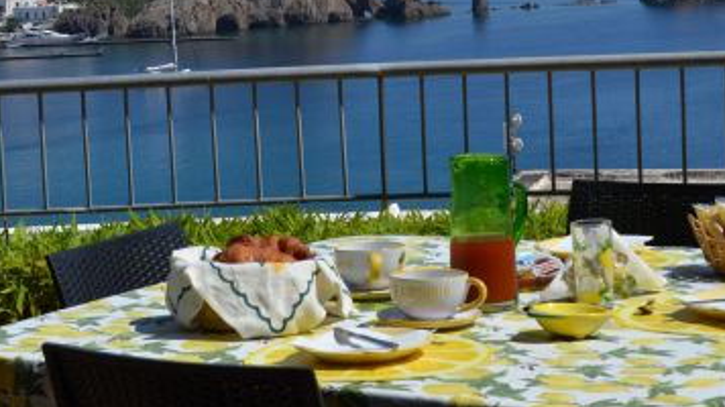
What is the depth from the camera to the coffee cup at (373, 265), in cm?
368.0
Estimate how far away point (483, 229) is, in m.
3.549
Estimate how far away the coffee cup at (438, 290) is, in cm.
333.2
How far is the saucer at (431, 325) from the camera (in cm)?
335.1
